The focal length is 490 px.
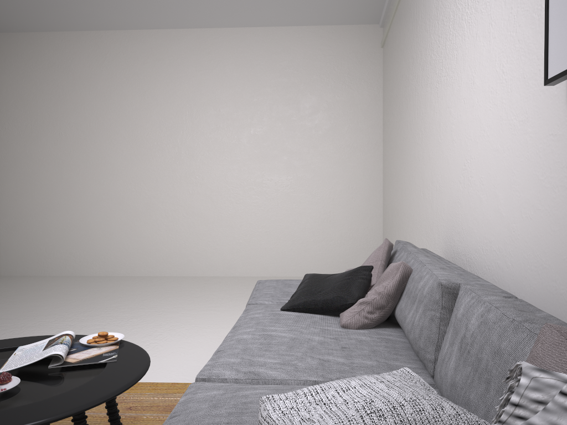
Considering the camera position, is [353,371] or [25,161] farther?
[25,161]

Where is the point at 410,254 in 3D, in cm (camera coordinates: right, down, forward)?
(53, 21, 242)

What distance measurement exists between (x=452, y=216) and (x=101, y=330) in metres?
2.79

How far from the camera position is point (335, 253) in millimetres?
6332

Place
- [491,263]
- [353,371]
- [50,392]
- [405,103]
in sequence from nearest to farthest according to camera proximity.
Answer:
1. [50,392]
2. [353,371]
3. [491,263]
4. [405,103]

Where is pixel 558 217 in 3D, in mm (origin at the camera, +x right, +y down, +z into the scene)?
(781, 14, 1497)

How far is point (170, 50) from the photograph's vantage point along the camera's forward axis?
250 inches

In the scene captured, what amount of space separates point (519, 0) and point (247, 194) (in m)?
4.84

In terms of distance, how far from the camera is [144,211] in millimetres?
6441

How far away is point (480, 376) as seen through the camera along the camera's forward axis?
44.2 inches

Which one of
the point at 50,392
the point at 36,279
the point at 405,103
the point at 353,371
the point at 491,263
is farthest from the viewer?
the point at 36,279

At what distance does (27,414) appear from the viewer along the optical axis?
1318 millimetres

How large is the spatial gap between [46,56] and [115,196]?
6.71 feet

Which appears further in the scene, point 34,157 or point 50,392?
point 34,157

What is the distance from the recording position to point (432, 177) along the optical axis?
130 inches

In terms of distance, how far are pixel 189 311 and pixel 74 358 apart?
106 inches

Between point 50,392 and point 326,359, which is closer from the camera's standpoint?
point 50,392

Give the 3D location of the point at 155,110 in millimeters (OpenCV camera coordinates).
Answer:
(-1918, -1337, 6387)

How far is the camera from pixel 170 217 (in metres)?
6.42

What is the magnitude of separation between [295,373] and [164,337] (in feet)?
7.35

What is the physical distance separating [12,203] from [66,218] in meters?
0.76

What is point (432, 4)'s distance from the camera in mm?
3276

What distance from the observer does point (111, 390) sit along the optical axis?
4.84ft
